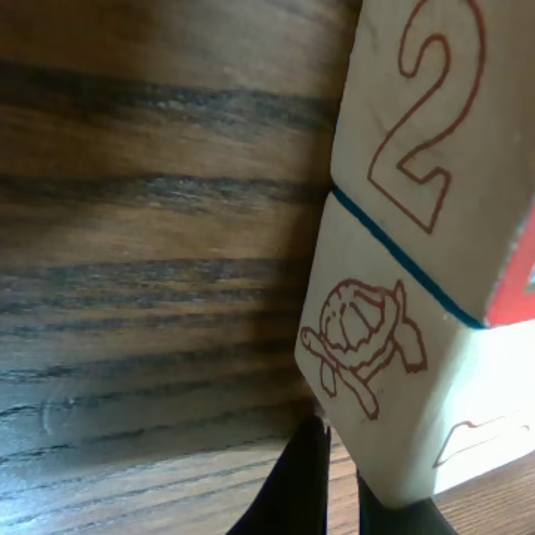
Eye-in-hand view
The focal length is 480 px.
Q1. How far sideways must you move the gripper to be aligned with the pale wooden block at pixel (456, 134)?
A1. right by 1.2 centimeters

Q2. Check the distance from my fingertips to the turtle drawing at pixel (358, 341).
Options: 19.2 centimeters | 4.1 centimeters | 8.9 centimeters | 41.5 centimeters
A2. 4.1 centimeters

